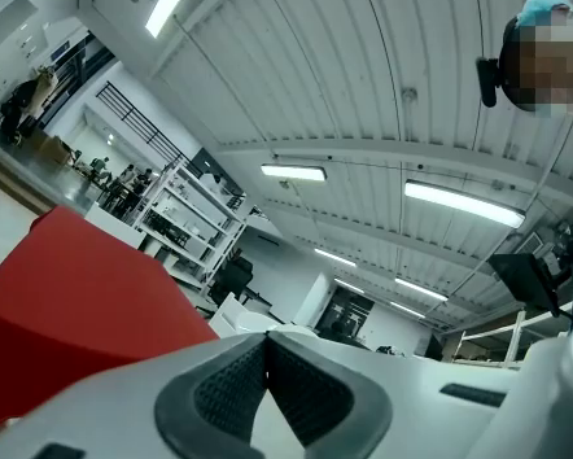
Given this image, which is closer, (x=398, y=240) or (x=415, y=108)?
(x=415, y=108)

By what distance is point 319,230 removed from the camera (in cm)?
510.0

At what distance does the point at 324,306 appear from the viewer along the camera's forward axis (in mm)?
6017

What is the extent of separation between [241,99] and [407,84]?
2074 millimetres

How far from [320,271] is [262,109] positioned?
4.495m

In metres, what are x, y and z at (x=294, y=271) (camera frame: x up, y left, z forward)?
(-1.236, -0.259, 5.680)

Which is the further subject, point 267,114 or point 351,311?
point 351,311

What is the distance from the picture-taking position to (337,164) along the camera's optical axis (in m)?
2.730

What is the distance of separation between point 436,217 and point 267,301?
15.020 ft

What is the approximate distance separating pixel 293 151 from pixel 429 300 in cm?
545.4

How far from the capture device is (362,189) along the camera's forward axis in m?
2.928

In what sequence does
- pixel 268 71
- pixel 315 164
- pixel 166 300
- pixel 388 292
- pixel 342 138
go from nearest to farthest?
pixel 166 300 → pixel 268 71 → pixel 342 138 → pixel 315 164 → pixel 388 292

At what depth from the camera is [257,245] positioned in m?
6.120

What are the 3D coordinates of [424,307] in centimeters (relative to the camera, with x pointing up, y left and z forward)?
(-231.7, -426.0, 518.1)

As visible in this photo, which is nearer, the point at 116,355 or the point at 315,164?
the point at 116,355

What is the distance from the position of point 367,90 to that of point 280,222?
4.150 meters

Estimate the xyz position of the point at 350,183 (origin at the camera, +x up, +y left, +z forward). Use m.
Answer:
(0.704, -0.986, 2.942)

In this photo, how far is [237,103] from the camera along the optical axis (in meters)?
2.467

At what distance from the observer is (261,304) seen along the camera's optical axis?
5.375 m

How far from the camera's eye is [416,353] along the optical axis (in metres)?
5.073

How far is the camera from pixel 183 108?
3.087m

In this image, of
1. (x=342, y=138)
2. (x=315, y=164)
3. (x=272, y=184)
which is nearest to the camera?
(x=342, y=138)

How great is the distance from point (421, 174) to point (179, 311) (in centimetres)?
260.3
